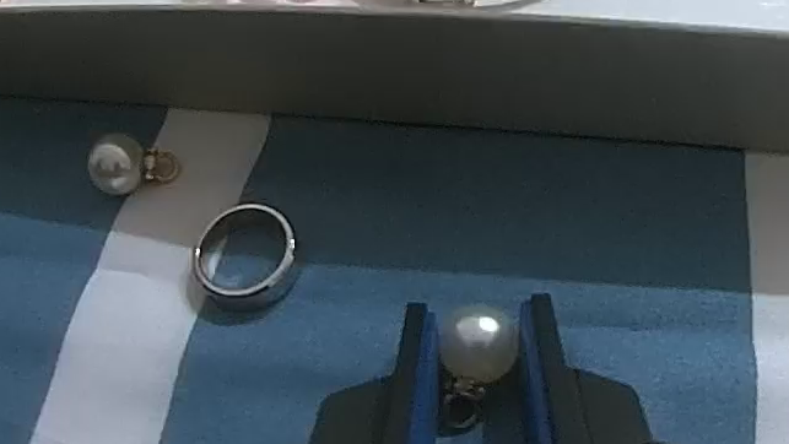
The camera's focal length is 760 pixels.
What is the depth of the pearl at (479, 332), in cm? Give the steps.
Physical size ≈ 1.3 cm
Edge pixels: (479, 304), (479, 384)
Apparent size = 384 − 304 = 80 px
Distance = focal length × physical size / apparent size = 760 × 1.3 / 80 = 12.3 cm
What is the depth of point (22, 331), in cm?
13.2
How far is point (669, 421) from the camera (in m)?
0.117
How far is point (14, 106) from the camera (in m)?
0.173
